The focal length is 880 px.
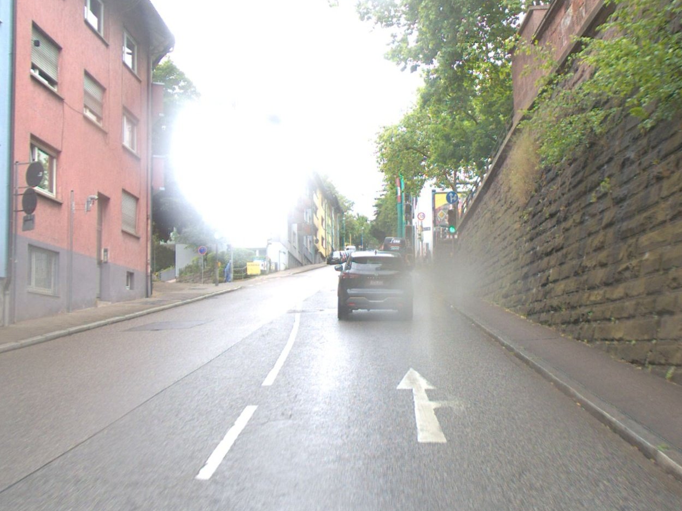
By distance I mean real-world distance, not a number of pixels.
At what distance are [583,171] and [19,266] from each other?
1329 centimetres

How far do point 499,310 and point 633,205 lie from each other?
33.5ft

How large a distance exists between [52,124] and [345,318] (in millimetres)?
9757

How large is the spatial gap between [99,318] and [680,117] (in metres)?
16.3

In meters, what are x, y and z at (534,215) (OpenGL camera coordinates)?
(4.65, 0.92, -21.00)

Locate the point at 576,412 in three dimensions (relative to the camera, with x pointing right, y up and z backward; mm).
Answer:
(2356, -1495, -8695)

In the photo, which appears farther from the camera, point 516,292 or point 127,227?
point 127,227

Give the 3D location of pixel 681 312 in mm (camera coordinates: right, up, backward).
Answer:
(3905, -631, -9894)

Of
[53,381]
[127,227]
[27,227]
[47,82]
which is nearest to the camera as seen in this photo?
[53,381]

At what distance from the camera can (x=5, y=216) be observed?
2055cm

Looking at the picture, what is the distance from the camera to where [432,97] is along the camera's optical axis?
124 ft

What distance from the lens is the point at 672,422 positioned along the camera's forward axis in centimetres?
763

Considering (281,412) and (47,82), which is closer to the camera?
(281,412)

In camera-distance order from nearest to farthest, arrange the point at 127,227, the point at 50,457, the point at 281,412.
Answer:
the point at 50,457, the point at 281,412, the point at 127,227

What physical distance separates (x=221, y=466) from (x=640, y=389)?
5.01 metres

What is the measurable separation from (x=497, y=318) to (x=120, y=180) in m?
15.3

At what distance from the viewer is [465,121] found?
39.2 m

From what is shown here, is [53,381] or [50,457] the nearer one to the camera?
[50,457]

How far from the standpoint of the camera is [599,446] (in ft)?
23.7

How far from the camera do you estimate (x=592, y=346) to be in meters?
13.4

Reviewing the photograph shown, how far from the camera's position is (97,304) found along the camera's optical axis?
27.4 metres

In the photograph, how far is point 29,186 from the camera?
2234 cm

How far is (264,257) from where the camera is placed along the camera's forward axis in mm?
69509
